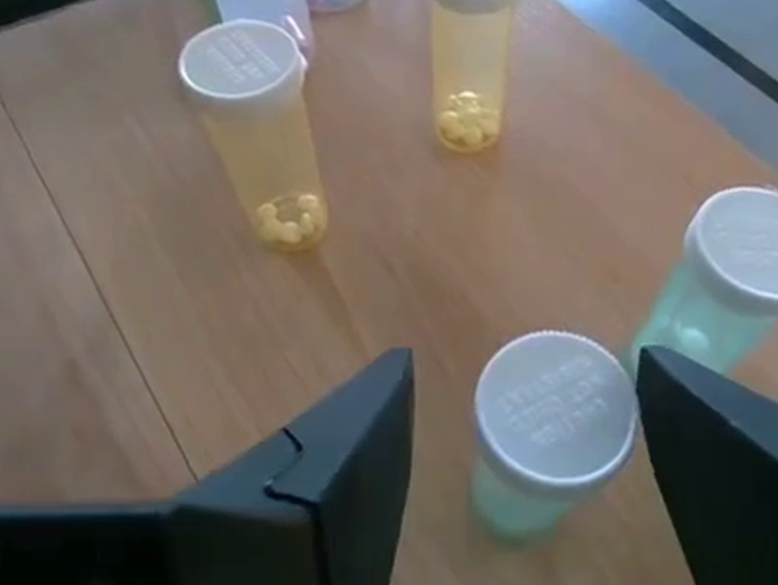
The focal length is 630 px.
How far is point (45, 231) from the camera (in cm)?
35.9
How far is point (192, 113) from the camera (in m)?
0.214
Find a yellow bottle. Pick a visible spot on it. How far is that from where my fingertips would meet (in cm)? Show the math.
Where the fingertips would meet: pixel (537, 370), depth ≈ 10.9 cm
Yellow bottle: pixel (242, 62), depth ≈ 14.1 cm
Ahead = object depth - fingertip depth = 14.1 - 10.9 = 3.2 cm
Right of the fingertips ≈ -6.3 cm
Down from the fingertips ≈ -6.4 cm
Total distance = sqrt(ahead^2 + right^2 + down^2) = sqrt(3.2^2 + (-6.3)^2 + (-6.4)^2) = 9.5 cm
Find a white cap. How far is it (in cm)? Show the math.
Location: (556, 392)
Opposite edges: (555, 332), (555, 492)
Size in pixels = 492 - 332 = 160 px
Physical size ≈ 2.5 cm
Depth = focal length * physical size / size in pixels = 630 * 2.5 / 160 = 9.8 cm
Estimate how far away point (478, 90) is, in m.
0.195
